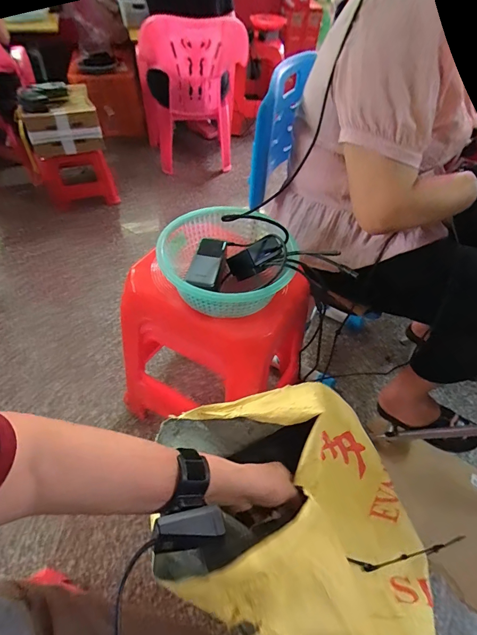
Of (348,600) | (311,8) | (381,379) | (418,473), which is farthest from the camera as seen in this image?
(311,8)

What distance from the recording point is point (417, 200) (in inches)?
22.92

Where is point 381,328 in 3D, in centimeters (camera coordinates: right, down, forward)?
(53.2, 4.3, 131.6)

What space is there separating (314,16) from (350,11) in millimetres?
2207

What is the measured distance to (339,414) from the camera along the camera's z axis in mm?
537

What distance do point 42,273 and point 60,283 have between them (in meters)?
0.09

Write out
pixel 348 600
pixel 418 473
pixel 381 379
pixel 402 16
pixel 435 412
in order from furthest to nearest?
pixel 381 379
pixel 418 473
pixel 435 412
pixel 402 16
pixel 348 600

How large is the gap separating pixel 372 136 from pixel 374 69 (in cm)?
8.6

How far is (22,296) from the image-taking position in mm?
1320

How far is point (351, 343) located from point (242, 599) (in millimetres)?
1039

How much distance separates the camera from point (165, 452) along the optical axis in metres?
0.38

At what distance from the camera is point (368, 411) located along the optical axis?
43.08 inches

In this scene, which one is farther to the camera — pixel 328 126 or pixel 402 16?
pixel 328 126

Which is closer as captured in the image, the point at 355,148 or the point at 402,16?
the point at 402,16

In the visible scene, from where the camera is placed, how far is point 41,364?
1.15 m

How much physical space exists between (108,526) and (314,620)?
667mm

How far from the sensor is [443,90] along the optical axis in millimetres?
544

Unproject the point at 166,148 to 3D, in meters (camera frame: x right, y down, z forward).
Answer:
(-0.346, -0.817, 1.709)

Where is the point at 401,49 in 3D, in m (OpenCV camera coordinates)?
(0.224, -0.369, 0.486)

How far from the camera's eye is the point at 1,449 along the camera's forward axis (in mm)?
266

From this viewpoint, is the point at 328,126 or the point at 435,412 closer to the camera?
the point at 328,126

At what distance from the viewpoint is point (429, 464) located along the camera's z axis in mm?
1026

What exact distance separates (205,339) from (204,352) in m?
0.04
